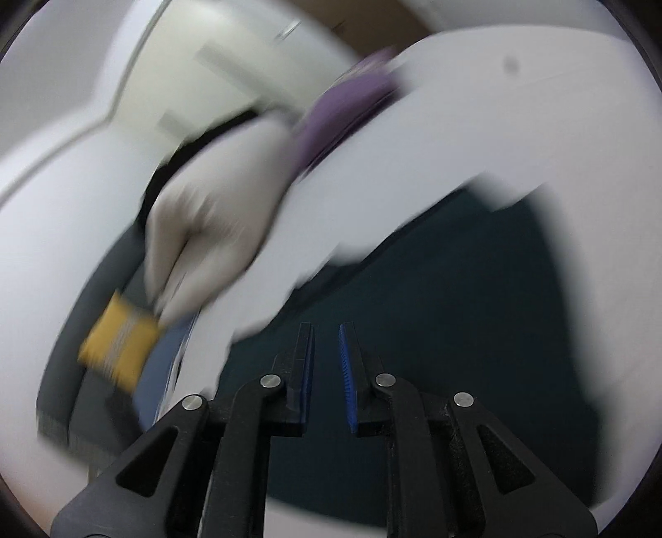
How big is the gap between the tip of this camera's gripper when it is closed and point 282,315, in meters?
0.220

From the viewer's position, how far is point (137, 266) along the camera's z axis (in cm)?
139.8

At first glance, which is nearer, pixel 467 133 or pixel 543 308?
pixel 543 308

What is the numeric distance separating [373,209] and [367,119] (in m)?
0.415

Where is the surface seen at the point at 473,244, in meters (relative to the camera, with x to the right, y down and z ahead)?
(0.109, -0.024, 0.168)

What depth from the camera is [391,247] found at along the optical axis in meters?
0.242

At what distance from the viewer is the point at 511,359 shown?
10.9cm

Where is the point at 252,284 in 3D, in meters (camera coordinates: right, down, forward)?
(-0.156, 0.015, 0.517)

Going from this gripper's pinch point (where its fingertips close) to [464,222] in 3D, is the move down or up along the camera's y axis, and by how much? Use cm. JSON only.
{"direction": "up", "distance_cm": 8.1}

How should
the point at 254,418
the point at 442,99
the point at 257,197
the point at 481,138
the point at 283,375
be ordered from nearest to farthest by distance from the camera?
1. the point at 254,418
2. the point at 283,375
3. the point at 481,138
4. the point at 442,99
5. the point at 257,197

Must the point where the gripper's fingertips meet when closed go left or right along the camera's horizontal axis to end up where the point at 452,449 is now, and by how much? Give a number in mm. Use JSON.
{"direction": "right", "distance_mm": 35}

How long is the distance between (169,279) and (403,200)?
91.9cm

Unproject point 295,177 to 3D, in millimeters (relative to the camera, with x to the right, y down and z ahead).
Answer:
(-105, -324, 788)

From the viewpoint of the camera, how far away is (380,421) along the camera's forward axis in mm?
68

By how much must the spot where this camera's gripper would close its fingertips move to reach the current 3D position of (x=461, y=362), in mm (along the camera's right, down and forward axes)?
(79, 15, 4)

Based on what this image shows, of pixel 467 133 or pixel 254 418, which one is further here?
pixel 467 133

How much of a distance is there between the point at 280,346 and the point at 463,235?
238mm

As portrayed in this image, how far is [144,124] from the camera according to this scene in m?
1.680

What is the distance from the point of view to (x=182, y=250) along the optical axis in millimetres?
772

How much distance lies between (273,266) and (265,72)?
7.048ft

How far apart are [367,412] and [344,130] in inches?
26.63

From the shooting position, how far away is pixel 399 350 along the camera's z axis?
174 millimetres

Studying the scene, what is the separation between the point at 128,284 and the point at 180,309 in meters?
0.852

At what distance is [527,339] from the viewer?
0.105m

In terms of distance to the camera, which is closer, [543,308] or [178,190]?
[543,308]

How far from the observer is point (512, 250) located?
13.9cm

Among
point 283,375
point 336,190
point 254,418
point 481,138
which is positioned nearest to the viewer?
point 254,418
